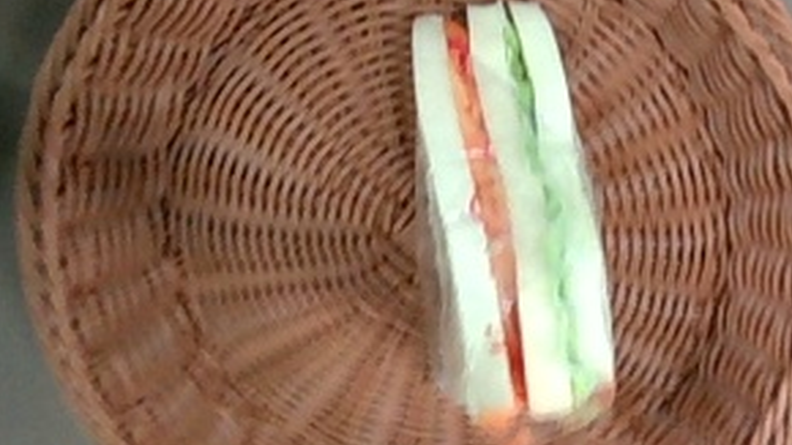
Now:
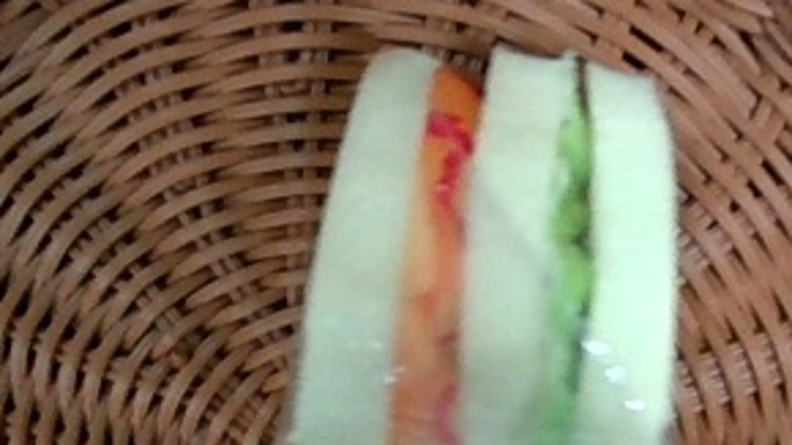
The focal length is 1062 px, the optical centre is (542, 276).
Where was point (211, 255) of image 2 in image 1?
[348, 137]
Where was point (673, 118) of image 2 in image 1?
[549, 19]
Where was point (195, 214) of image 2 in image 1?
[335, 120]
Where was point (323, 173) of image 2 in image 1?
[391, 85]
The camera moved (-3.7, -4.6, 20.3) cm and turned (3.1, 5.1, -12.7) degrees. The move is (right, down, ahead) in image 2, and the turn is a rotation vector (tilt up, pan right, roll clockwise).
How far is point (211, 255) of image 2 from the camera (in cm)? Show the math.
Same point in image 1: (348, 137)
Lens distortion: small
Corrected for the turn = (348, 137) rotated by (-3.1, -5.1, 12.7) degrees = (281, 142)
Parallax in y = 142 - 255 = -113 px
Pixels from centre = 142 - 276 = -134 px
Depth = (focal length · move down - pixels from centre · move ahead) / parallax = (1062 · (-4.6) - (-134) · 20.3) / (-113) = (-4885.2 - (-2720.2)) / (-113) = -2165 / (-113) = 19.2 cm
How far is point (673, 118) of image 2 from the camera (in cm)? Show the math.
Same point in image 1: (549, 19)
Lens distortion: small
Corrected for the turn = (549, 19) rotated by (-3.1, -5.1, 12.7) degrees = (505, 76)
Parallax in x = 505 - 673 = -168 px
Pixels from centre = 505 - 542 = -37 px
Depth = (focal length · move right - pixels from centre · move ahead) / parallax = (1062 · (-3.7) - (-37) · 20.3) / (-168) = (-3929.4 - (-751.1)) / (-168) = -3178.3 / (-168) = 18.9 cm
